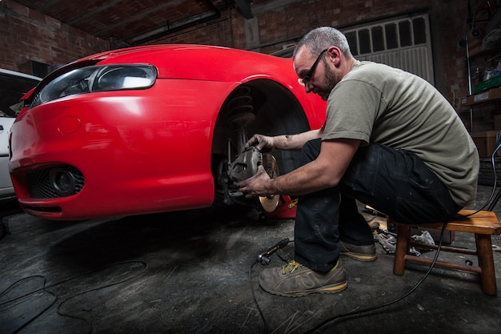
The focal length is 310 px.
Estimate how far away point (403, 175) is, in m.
0.970
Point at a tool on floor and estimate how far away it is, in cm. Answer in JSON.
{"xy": [271, 251], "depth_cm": 129.7}
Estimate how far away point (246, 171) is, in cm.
119.3
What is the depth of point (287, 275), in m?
1.041
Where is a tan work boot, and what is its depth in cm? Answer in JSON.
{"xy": [302, 279], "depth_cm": 102.4}
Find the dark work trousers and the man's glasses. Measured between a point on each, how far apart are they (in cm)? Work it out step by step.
Dark work trousers: pixel (371, 189), depth ≈ 99.8 cm
Man's glasses: pixel (311, 70), depth ≈ 108.6 cm
Offset across the image ≈ 45.3 cm
Depth offset = 108.6 - 99.8 = 8.8 cm
Distance = √(offset across the image² + depth offset²) = √(45.3² + 8.8²) = 46.1 cm
